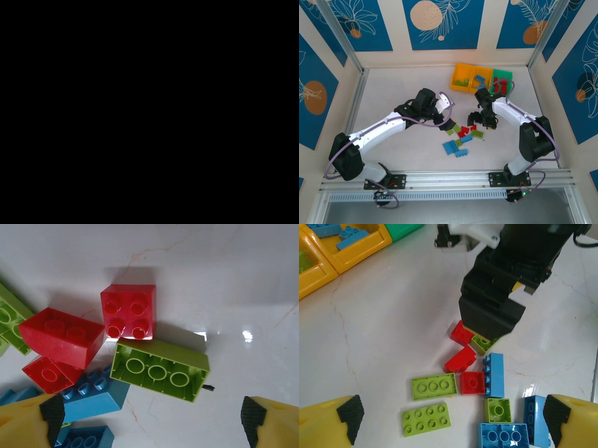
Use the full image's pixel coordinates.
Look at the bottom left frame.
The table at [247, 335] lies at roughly 137 mm from the camera.
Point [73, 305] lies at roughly 148 mm from the camera.
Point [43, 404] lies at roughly 80 mm from the camera.
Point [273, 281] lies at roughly 118 mm from the camera.
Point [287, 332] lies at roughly 131 mm from the camera.
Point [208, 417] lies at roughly 181 mm from the camera.
